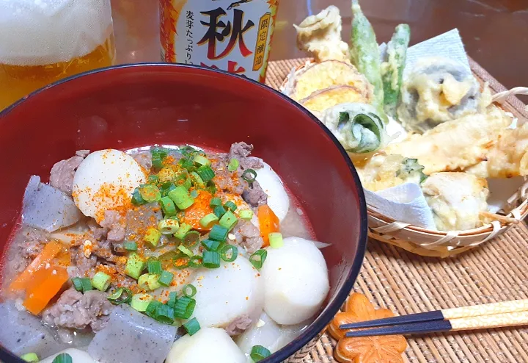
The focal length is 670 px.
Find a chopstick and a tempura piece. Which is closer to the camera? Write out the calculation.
Chopstick: at (449, 325), depth ≈ 30.4 cm
Tempura piece: at (455, 142), depth ≈ 35.2 cm
Depths: 30.4 < 35.2
Closer: chopstick
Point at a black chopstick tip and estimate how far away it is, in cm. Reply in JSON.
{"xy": [396, 320], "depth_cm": 30.1}
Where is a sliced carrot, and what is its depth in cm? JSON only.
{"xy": [36, 265], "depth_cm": 26.6}
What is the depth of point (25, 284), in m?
0.264
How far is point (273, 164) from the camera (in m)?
0.327
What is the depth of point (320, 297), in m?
0.262
